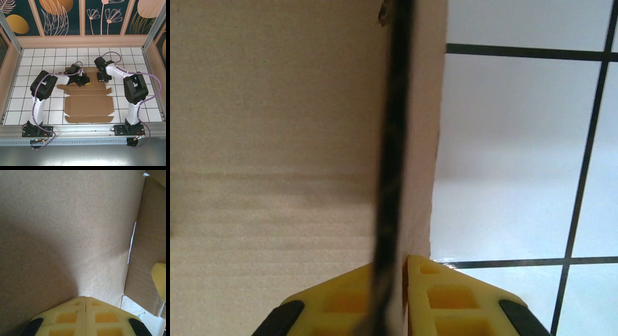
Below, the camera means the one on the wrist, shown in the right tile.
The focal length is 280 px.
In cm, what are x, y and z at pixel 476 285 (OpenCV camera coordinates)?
(2.1, 2.9, 6.9)

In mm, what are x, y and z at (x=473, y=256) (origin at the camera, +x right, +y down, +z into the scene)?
(40, 42, 137)

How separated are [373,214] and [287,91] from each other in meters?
0.064

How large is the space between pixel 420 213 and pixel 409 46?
7.1cm

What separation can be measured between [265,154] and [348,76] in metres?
0.047

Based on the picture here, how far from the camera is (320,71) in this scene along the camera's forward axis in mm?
110

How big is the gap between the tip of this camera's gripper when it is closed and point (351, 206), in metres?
0.042

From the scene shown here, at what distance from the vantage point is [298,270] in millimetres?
129

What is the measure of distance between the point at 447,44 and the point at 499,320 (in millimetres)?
99

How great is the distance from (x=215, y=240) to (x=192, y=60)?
2.96 inches

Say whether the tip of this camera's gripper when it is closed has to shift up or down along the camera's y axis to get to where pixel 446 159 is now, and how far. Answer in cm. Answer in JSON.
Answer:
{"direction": "up", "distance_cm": 4.0}

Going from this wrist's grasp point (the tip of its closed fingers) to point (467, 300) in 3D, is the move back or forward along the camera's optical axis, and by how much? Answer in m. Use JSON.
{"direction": "back", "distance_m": 0.023}

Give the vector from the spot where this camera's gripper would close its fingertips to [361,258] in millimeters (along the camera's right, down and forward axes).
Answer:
(-17, 7, 37)

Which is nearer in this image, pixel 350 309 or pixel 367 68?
pixel 350 309

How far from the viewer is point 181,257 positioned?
12.2 cm

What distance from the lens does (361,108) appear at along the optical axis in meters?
0.115

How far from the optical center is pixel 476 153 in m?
0.124

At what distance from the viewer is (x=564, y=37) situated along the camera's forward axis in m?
0.116

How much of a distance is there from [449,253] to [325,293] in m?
0.081

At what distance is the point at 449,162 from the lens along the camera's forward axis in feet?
0.407

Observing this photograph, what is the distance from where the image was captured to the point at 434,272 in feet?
0.255

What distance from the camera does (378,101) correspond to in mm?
115

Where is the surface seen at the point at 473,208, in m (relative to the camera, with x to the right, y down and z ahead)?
(0.038, 0.018, 0.130)

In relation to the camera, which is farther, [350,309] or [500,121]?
[500,121]

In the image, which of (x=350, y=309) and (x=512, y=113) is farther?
(x=512, y=113)
